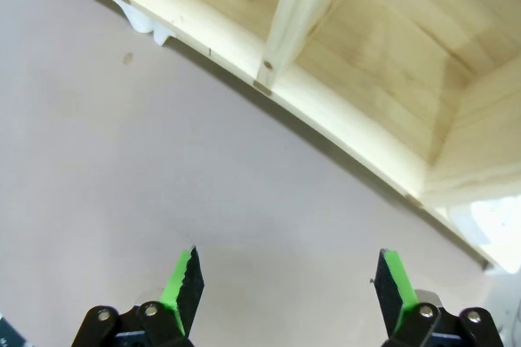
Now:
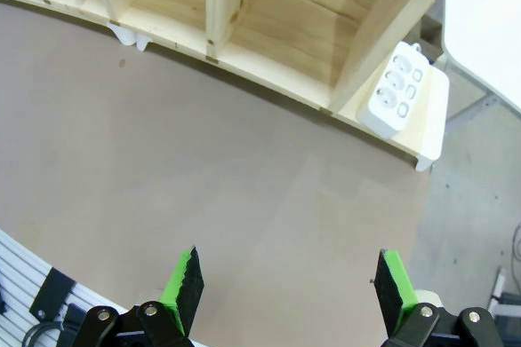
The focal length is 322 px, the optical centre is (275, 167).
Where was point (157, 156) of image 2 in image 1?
[157, 216]
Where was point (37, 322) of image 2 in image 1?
out of view
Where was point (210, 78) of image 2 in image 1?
[252, 107]
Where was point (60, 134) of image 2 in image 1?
[29, 150]
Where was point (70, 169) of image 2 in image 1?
[36, 206]
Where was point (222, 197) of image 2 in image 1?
[242, 292]
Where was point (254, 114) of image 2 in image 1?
[308, 177]
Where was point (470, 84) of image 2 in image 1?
hidden
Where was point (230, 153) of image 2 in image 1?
[264, 231]
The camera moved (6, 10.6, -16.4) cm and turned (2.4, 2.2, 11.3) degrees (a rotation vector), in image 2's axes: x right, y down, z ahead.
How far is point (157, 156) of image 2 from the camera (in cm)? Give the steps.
In image 1: (157, 216)
Lens distortion: too large to triangulate
Depth ≈ 47.8 cm
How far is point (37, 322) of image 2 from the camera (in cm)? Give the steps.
In image 1: out of view, so can't triangulate
Depth ≈ 47.3 cm
